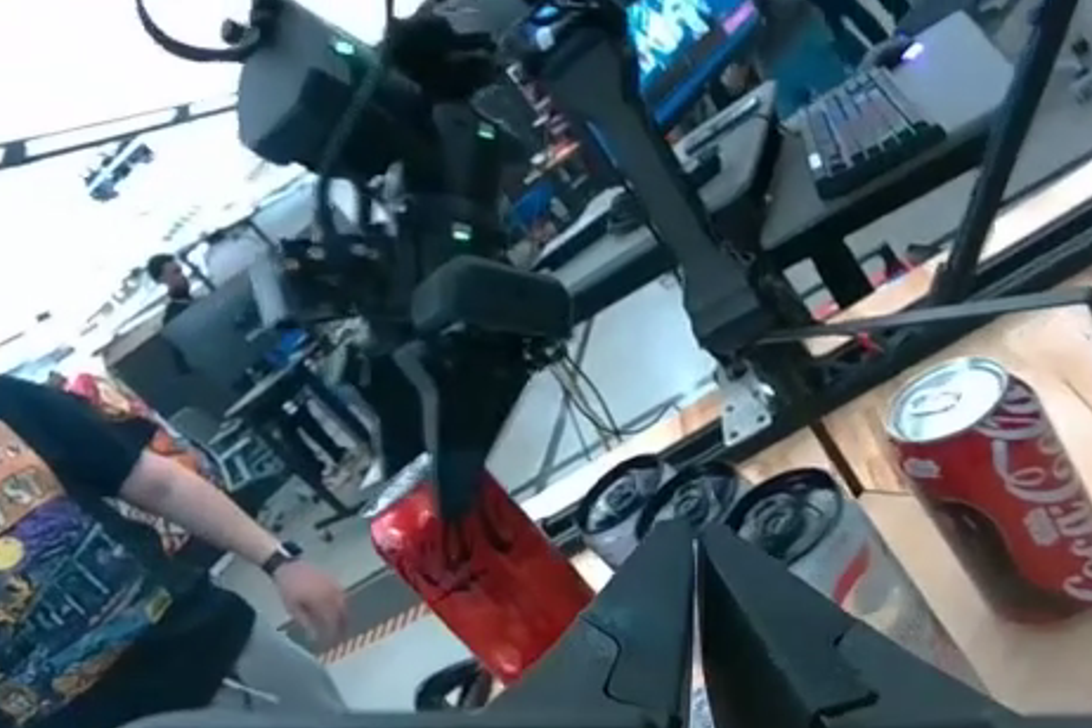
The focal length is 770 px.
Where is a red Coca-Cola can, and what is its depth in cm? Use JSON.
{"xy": [986, 464], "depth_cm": 31.2}
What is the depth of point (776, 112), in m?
1.31
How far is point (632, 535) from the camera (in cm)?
35.1
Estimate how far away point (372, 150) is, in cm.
34.6
